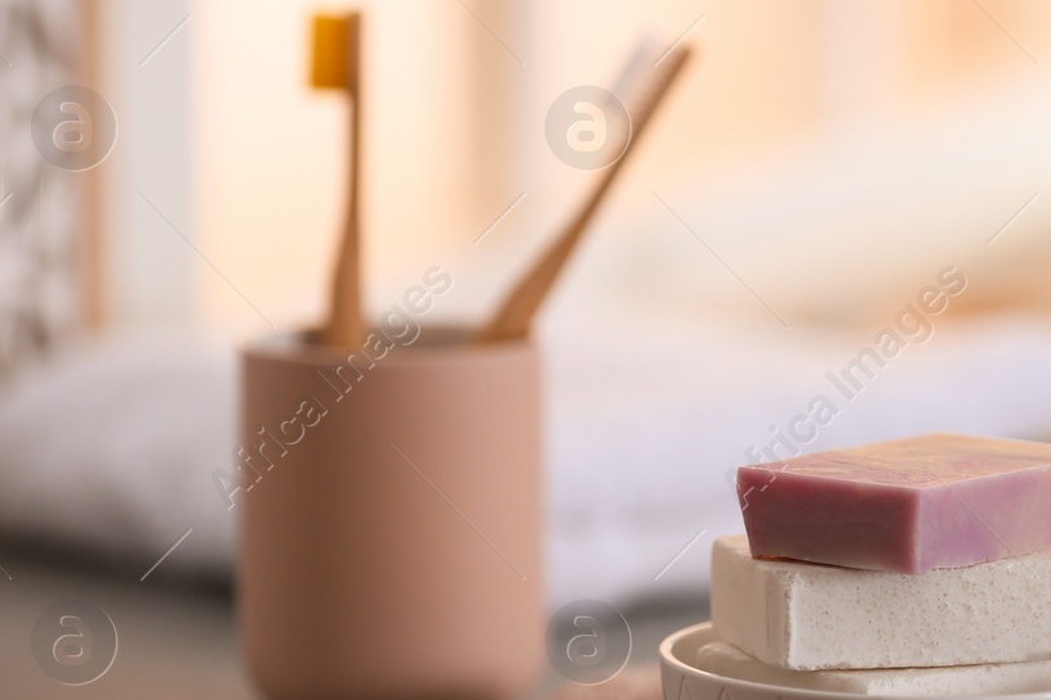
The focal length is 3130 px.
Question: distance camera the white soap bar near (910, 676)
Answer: 66.5 centimetres

